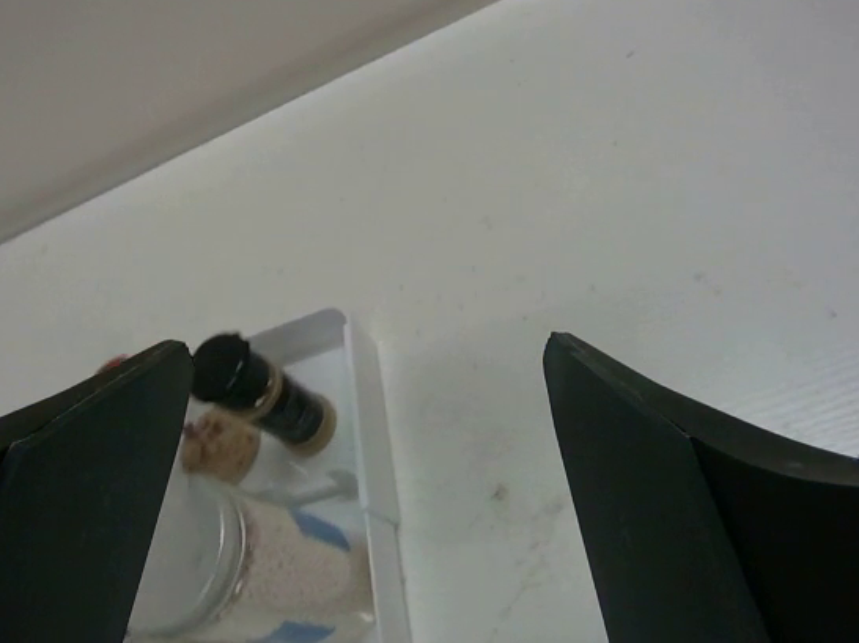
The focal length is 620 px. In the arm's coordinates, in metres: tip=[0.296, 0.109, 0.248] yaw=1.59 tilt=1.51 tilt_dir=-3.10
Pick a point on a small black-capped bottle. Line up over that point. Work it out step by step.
Small black-capped bottle: at (235, 379)
Where the gripper would land: (566, 546)
Error right in the image ~ -0.137 m
Error up in the image ~ 0.076 m
Image right, in the arm's axes = (cos(yaw), sin(yaw)) = (cos(1.59), sin(1.59)) = (-0.019, 1.000)
Image up, in the arm's axes = (-sin(yaw), cos(yaw)) = (-1.000, -0.019)
Move = error right * image right + error up * image up = -0.137 * (-0.019, 1.000) + 0.076 * (-1.000, -0.019) = (-0.073, -0.138) m
Target = tip + move = (0.296, 0.109) + (-0.073, -0.138) = (0.223, -0.029) m
Length of the move = sqrt((-0.073)**2 + (-0.138)**2) = 0.156 m
Already lined up (within 0.02 m)? 0.156 >= 0.02, so no
